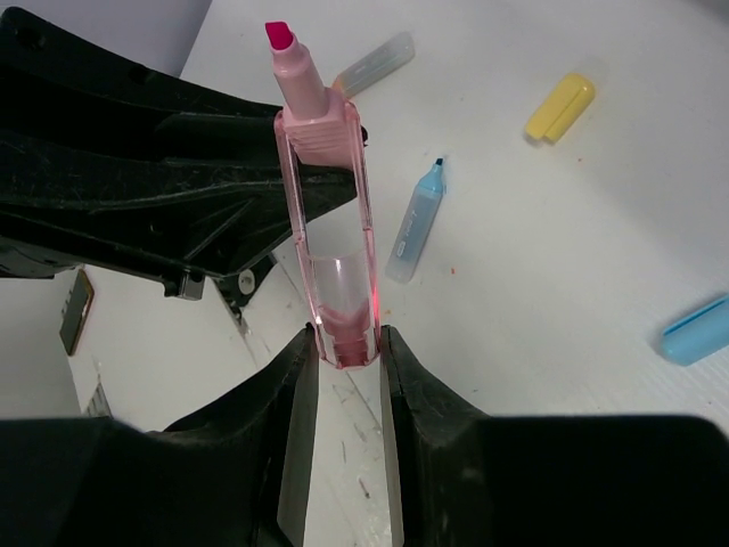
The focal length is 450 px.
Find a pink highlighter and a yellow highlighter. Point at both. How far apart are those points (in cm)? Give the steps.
Pink highlighter: pixel (317, 125), depth ≈ 13.4 cm
Yellow highlighter: pixel (573, 94), depth ≈ 27.8 cm
Gap across the image ≈ 15.9 cm
Depth gap = 27.8 - 13.4 = 14.4 cm
Distance = √(gap across the image² + depth gap²) = √(15.9² + 14.4²) = 21.5 cm
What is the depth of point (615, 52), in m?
0.275
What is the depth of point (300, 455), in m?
0.102
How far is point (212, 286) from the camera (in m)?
0.570
